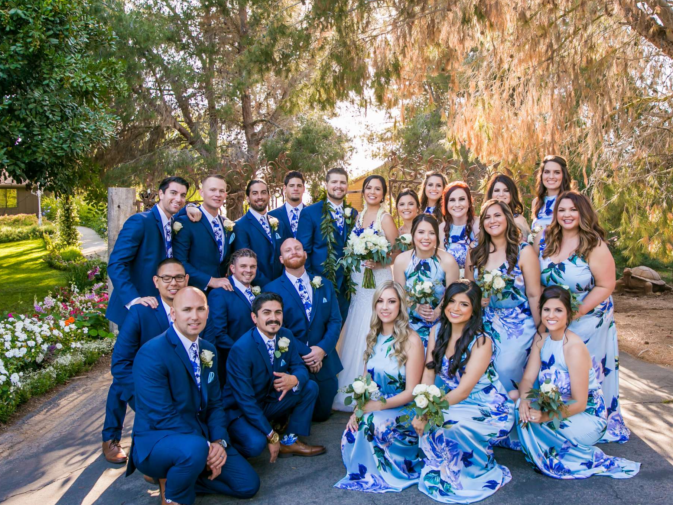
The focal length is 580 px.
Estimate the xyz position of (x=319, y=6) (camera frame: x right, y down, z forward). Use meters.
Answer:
(-0.21, -3.01, 7.12)

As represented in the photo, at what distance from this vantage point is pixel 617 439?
14.6ft

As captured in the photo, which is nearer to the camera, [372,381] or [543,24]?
[372,381]

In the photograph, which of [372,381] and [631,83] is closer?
[372,381]

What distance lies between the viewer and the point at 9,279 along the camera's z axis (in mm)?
14249

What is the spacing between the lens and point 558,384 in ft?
12.9

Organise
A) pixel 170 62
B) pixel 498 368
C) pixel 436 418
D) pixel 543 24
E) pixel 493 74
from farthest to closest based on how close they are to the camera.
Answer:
pixel 170 62 > pixel 493 74 > pixel 543 24 > pixel 498 368 > pixel 436 418

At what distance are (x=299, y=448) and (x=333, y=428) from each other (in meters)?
0.66

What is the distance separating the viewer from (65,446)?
477cm

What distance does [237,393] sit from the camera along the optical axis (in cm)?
409

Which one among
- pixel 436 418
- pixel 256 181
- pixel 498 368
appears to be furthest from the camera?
pixel 256 181

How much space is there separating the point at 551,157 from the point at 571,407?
7.12ft

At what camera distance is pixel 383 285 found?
14.0 ft

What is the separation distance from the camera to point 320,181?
13182 millimetres

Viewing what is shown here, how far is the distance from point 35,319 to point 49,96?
9.05 feet

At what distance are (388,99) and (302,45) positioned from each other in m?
1.34

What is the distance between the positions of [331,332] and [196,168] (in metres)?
8.30

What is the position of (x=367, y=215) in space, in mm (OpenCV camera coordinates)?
(291, -351, 5508)

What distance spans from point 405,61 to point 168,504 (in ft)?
19.9

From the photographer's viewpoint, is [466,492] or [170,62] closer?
[466,492]

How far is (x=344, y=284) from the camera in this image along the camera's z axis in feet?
18.1

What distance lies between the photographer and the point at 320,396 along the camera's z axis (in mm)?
4951

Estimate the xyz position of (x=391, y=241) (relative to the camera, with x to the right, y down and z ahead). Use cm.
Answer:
(51, -10, 538)
